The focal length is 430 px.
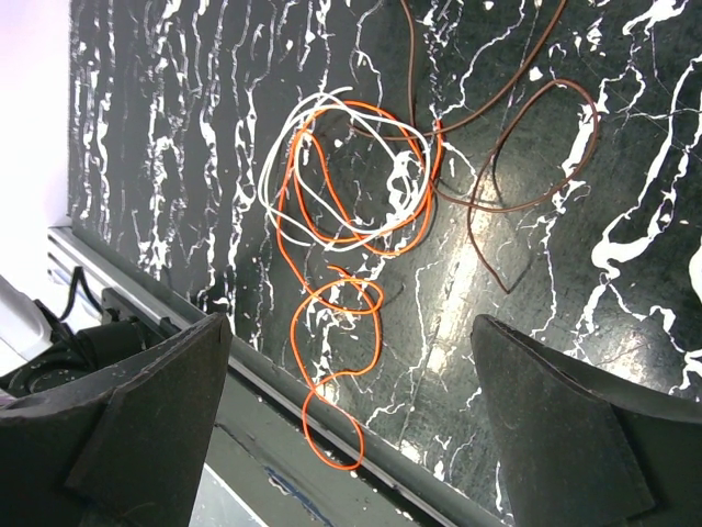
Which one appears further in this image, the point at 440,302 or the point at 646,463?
the point at 440,302

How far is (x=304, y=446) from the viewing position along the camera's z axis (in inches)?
14.41

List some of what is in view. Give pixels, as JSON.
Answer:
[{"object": "cables", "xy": [351, 181]}]

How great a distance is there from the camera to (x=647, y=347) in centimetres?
20.9

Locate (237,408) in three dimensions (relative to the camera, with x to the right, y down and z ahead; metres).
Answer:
(-0.115, 0.137, 0.418)

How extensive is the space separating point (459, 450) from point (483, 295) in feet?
0.34

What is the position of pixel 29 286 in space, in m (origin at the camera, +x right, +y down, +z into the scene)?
(-0.525, 0.029, 0.683)

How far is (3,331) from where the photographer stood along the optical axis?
0.36 metres

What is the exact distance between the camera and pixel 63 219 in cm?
67.5

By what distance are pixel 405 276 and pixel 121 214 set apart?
399 millimetres

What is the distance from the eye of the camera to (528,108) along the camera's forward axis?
22.9cm

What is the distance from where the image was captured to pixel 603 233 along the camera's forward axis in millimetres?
214

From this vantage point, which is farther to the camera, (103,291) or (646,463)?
(103,291)

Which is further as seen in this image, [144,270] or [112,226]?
[112,226]

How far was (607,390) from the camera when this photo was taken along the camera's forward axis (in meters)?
0.08

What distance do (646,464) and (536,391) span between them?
0.04 meters

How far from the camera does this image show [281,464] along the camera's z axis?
1.265ft

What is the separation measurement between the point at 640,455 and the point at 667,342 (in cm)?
17.8
